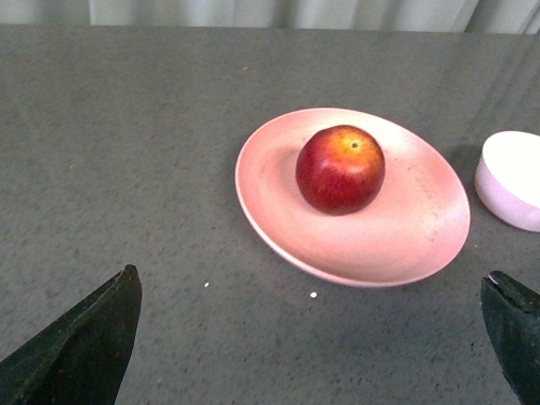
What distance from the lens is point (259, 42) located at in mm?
605

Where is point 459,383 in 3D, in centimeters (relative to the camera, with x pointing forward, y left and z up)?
(30.6, -13.6, -13.0)

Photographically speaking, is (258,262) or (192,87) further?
(192,87)

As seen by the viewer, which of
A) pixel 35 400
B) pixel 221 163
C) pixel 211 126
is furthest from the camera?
pixel 211 126

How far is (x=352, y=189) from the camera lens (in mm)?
354

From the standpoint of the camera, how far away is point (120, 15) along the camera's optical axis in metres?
0.600

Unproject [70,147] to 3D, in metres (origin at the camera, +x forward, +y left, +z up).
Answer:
(0.419, 0.198, 0.055)

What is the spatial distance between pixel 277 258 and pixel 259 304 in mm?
45

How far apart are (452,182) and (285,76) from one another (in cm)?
25.5

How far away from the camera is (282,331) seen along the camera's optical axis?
0.318 m

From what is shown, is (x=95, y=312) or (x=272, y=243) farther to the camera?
(x=272, y=243)

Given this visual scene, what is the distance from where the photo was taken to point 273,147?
439mm

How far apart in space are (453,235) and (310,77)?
0.287 metres

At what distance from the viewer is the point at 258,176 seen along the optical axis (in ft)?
1.351

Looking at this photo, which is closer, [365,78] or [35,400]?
[35,400]

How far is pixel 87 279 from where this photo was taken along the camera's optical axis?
0.326 m

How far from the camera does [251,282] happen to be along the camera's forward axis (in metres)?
0.342

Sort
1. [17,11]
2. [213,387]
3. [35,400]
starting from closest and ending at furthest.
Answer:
[35,400]
[213,387]
[17,11]

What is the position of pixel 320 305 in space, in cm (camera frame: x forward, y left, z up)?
(33.6, -3.9, -8.1)

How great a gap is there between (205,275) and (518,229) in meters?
0.309

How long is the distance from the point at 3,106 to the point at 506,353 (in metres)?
0.510

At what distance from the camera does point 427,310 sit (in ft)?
1.124

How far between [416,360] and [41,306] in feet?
0.912
